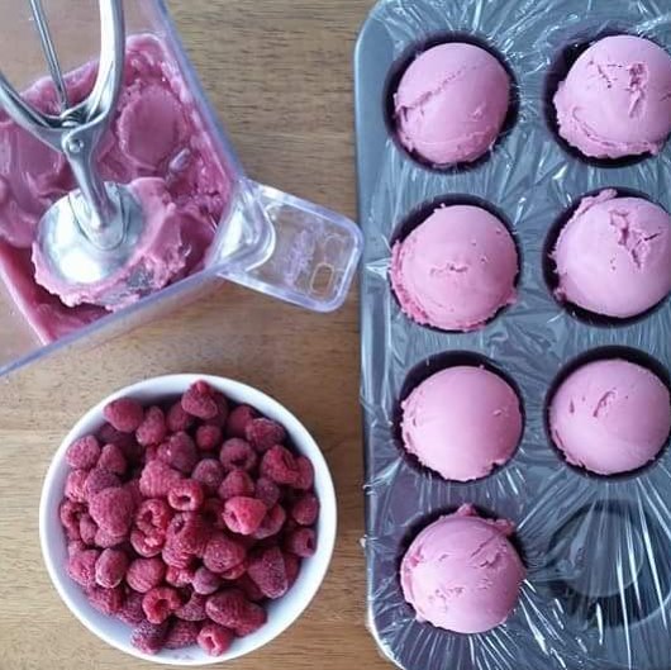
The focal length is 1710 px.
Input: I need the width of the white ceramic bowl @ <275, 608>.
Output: Approx. 15.0 cm
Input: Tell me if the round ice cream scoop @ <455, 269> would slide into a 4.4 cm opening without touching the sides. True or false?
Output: False
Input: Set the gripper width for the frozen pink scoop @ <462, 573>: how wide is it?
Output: Approx. 6.1 cm
